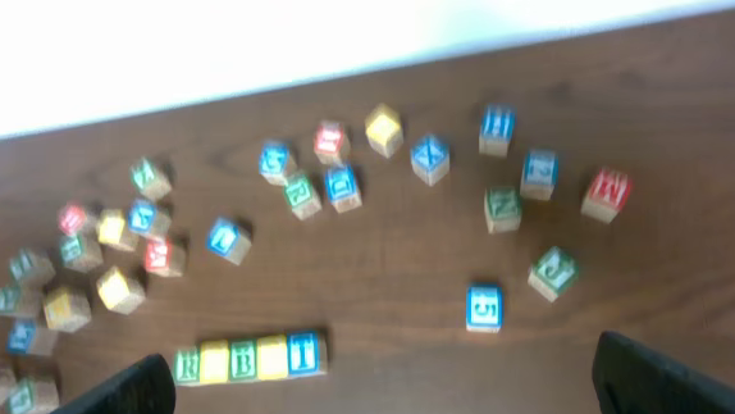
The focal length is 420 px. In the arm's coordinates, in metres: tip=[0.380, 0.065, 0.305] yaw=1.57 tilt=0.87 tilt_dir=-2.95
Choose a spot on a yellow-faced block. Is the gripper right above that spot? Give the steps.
Yellow-faced block: pixel (273, 350)
Going straight down, the gripper lands at: (444, 406)
Error right in the picture ≈ -0.157 m
Error up in the picture ≈ 0.048 m
Picture right, in the arm's axes = (cos(yaw), sin(yaw)) = (cos(1.57), sin(1.57)) = (0.001, 1.000)
Picture up, in the arm's axes = (-sin(yaw), cos(yaw)) = (-1.000, 0.001)
Move = error right × picture right + error up × picture up = -0.157 × (0.001, 1.000) + 0.048 × (-1.000, 0.001) = (-0.048, -0.157) m
New position = tip + move = (0.380, 0.065) + (-0.048, -0.157) = (0.332, -0.092) m
Distance to move = √((-0.048)² + (-0.157)²) = 0.164 m
Lined up (within 0.02 m)? 0.164 ≥ 0.02, so no
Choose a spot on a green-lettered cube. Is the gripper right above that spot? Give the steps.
Green-lettered cube: pixel (555, 273)
Going straight down, the gripper lands at: (444, 406)
Error right in the picture ≈ 0.106 m
Error up in the picture ≈ 0.109 m
Picture right, in the arm's axes = (cos(yaw), sin(yaw)) = (cos(1.57), sin(1.57)) = (0.001, 1.000)
Picture up, in the arm's axes = (-sin(yaw), cos(yaw)) = (-1.000, 0.001)
Move = error right × picture right + error up × picture up = 0.106 × (0.001, 1.000) + 0.109 × (-1.000, 0.001) = (-0.109, 0.106) m
New position = tip + move = (0.380, 0.065) + (-0.109, 0.106) = (0.271, 0.171) m
Distance to move = √((-0.109)² + 0.106²) = 0.152 m
Lined up (within 0.02 m)? 0.152 ≥ 0.02, so no
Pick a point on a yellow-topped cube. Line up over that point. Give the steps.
Yellow-topped cube: pixel (383, 130)
Going straight down, the gripper lands at: (444, 406)
Error right in the picture ≈ -0.048 m
Error up in the picture ≈ 0.284 m
Picture right, in the arm's axes = (cos(yaw), sin(yaw)) = (cos(1.57), sin(1.57)) = (0.001, 1.000)
Picture up, in the arm's axes = (-sin(yaw), cos(yaw)) = (-1.000, 0.001)
Move = error right × picture right + error up × picture up = -0.048 × (0.001, 1.000) + 0.284 × (-1.000, 0.001) = (-0.284, -0.048) m
New position = tip + move = (0.380, 0.065) + (-0.284, -0.048) = (0.096, 0.017) m
Distance to move = √((-0.284)² + (-0.048)²) = 0.288 m
Lined up before the move (within 0.02 m)? 0.288 ≥ 0.02, so no
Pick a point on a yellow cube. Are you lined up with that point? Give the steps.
Yellow cube: pixel (213, 347)
Going straight down, the gripper lands at: (444, 406)
Error right in the picture ≈ -0.222 m
Error up in the picture ≈ 0.051 m
Picture right, in the arm's axes = (cos(yaw), sin(yaw)) = (cos(1.57), sin(1.57)) = (0.001, 1.000)
Picture up, in the arm's axes = (-sin(yaw), cos(yaw)) = (-1.000, 0.001)
Move = error right × picture right + error up × picture up = -0.222 × (0.001, 1.000) + 0.051 × (-1.000, 0.001) = (-0.051, -0.222) m
New position = tip + move = (0.380, 0.065) + (-0.051, -0.222) = (0.329, -0.157) m
Distance to move = √((-0.051)² + (-0.222)²) = 0.228 m
Lined up (within 0.02 m)? 0.228 ≥ 0.02, so no
